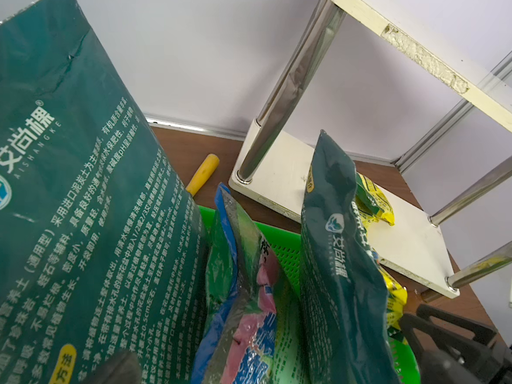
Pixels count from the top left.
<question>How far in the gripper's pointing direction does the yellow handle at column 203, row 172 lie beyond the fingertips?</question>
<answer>About 39.0 cm, forward only.</answer>
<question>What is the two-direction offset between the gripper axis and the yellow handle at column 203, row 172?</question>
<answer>Move 12.2 cm to the left and 12.1 cm down.</answer>
